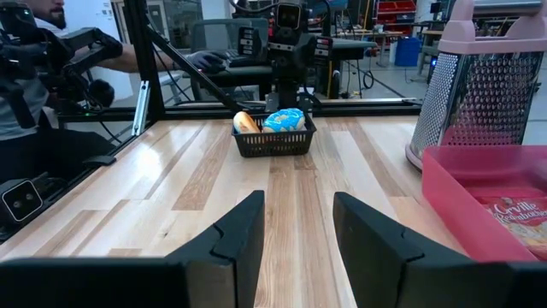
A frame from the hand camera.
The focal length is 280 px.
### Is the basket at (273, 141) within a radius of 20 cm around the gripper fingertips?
no

